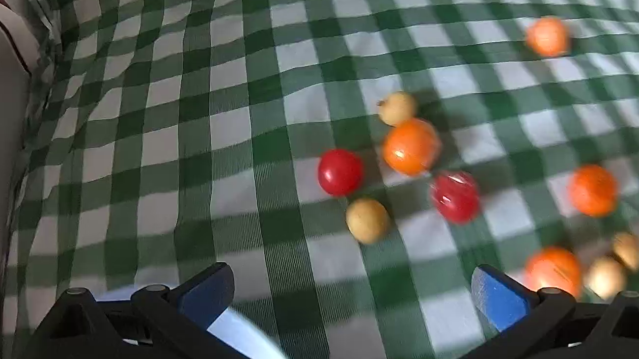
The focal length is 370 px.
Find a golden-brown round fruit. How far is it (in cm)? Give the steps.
Pixel: (366, 215)
Edge pixels: (356, 200), (378, 239)
Span in pixels = sqrt((378 - 356)^2 + (239 - 200)^2) = 45 px
Actual span ≈ 2.7 cm
Distance = focal length * actual span / span in pixels = 370 * 2.7 / 45 = 22.2 cm
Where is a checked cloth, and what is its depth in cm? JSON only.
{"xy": [233, 9], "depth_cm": 31.3}
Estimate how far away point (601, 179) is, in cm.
21.0
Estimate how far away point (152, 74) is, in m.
0.280
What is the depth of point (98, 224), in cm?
21.7
